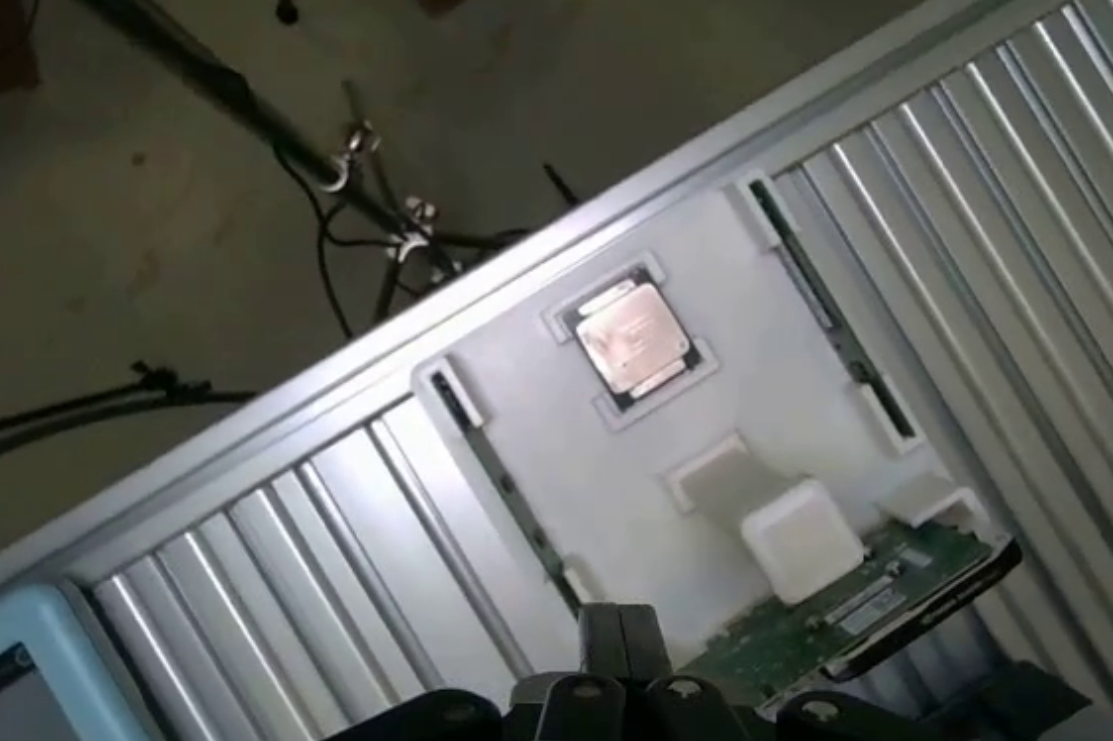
1. which is narrower irl: the white block at (x=803, y=539) or the square processor?
[1] the white block
[2] the square processor
[1] the white block
2. To place the square processor at the white block at (x=803, y=539), which direction across the image would it travel, left or right?
[1] left
[2] right
[2] right
3. The square processor remains still. In the picture, must the white block at (x=803, y=539) travel down or up to get to it?
[1] up
[2] down
[1] up
4. does moving the square processor to the white block at (x=803, y=539) mean bringing it closer to the camera or farther from the camera?
[1] closer
[2] farther
[1] closer
